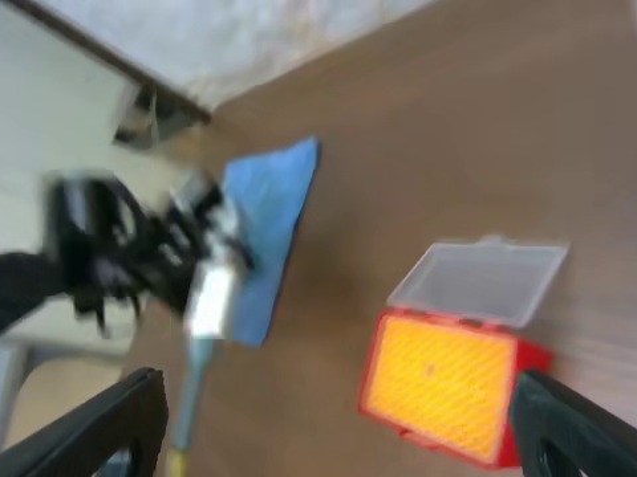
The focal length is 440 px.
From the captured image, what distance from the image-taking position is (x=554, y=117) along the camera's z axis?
37.8 cm

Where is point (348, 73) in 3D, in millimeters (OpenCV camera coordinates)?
(46, -254, 668)

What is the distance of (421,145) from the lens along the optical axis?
495 mm

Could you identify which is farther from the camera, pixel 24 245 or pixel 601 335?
pixel 24 245

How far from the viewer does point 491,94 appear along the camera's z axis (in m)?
0.440

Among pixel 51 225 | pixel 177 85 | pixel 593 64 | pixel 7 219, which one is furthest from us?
pixel 7 219

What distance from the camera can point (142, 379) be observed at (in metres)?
0.091

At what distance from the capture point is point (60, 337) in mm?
1450

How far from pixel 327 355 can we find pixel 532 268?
247 millimetres

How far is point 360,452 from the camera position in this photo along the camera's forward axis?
1.359 feet

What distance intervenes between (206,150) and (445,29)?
65.4cm

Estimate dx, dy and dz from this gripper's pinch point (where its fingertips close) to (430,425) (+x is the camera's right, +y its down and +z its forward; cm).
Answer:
(7.4, 10.0, 19.9)

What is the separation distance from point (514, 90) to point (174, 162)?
1.505m

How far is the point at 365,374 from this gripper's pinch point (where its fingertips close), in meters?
0.363

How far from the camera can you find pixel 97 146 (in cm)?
166.8

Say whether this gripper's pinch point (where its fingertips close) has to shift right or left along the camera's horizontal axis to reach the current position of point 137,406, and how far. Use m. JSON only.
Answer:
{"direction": "left", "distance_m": 0.041}

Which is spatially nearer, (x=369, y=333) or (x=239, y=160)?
(x=369, y=333)

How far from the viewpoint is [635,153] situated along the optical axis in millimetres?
316

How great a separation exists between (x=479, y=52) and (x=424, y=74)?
7.7 cm

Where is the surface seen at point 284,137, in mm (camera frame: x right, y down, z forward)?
(-58, -175, 756)

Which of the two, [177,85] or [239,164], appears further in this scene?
[177,85]

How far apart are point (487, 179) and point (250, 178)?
1.580 ft

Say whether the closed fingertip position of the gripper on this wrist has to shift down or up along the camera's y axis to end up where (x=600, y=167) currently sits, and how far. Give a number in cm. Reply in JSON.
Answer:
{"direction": "up", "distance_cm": 8.8}

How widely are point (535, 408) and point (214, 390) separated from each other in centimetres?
63.0

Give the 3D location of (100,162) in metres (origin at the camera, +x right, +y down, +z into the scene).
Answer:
(-0.824, -0.289, 1.677)

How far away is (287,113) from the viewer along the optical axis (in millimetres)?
779

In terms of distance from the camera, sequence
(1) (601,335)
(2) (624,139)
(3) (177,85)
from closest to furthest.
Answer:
(1) (601,335), (2) (624,139), (3) (177,85)
